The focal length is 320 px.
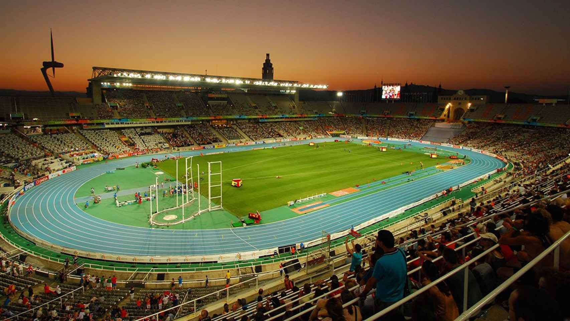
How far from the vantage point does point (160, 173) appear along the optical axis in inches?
1690

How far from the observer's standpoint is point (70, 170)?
43781 millimetres

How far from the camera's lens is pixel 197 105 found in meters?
78.2

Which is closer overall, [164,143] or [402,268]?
[402,268]

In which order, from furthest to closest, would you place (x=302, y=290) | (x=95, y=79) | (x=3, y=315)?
(x=95, y=79), (x=3, y=315), (x=302, y=290)

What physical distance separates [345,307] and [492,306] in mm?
2277

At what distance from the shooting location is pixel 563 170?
83.6 feet

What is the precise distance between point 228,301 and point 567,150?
57222 mm

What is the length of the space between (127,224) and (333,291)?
24.2m

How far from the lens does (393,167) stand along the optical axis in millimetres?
48000

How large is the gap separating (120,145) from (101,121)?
8183mm

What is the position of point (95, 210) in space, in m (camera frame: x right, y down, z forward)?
(-17.14, 4.51, 29.17)

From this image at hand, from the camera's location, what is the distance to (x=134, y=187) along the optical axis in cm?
3644

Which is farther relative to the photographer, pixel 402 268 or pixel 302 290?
pixel 302 290

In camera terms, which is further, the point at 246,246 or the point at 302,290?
the point at 246,246

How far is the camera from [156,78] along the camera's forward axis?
2520 inches

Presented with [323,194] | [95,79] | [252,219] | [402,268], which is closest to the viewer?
[402,268]

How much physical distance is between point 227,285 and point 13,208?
24.4m

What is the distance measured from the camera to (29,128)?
5184 centimetres

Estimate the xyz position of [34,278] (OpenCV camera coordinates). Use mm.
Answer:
(-13960, 6556, 18047)

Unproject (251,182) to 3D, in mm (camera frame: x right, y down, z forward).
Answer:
(-4054, 2602, 39031)

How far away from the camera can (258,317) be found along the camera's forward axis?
24.3ft

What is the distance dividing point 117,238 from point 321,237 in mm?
14941
